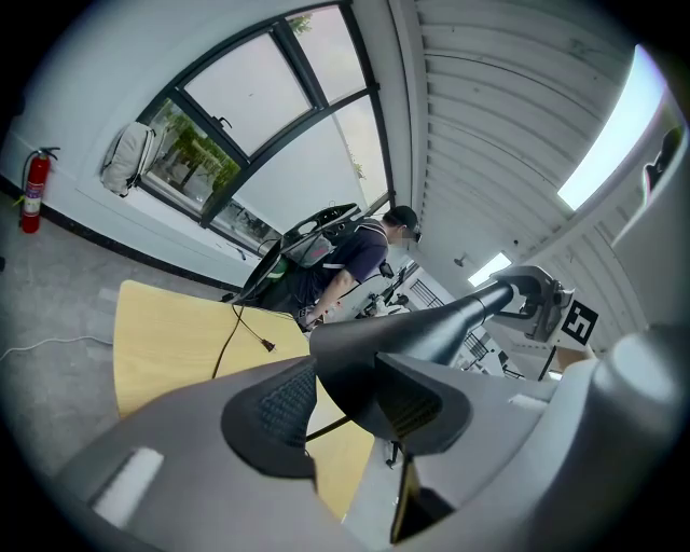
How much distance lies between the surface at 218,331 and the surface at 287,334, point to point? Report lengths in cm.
roughly 27.7 centimeters
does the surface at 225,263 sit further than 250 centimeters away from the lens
No.
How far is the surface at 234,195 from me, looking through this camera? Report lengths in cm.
123.6 centimeters.
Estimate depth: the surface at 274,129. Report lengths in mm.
It's about 1024 millimeters away.
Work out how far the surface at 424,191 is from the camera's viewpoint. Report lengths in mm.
2382 millimeters or so.
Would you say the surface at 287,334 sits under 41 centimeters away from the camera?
No.
